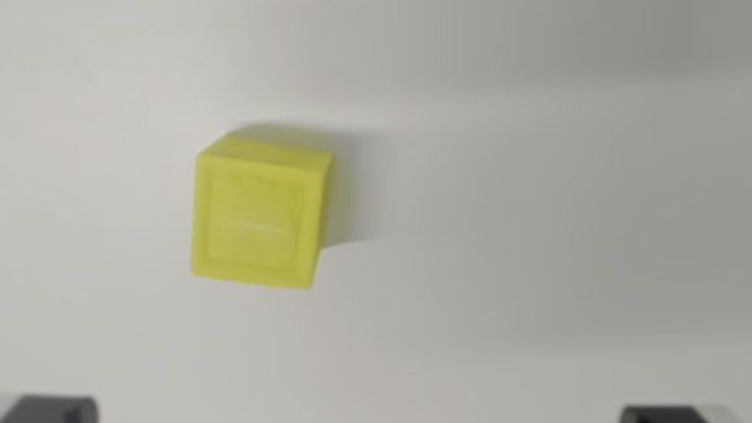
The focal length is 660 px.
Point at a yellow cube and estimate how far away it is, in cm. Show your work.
Position in the image: (259, 190)
Edge pixels: (195, 203), (324, 219)
Span in the image = sqrt((324 - 195)**2 + (219 - 203)**2) = 130 px
Real span ~ 5.6 cm
Distance from the camera = focal length * real span / span in the image = 660 * 5.6 / 130 = 28.4 cm
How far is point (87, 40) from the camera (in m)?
0.315
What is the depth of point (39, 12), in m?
0.311
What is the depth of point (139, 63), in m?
0.317
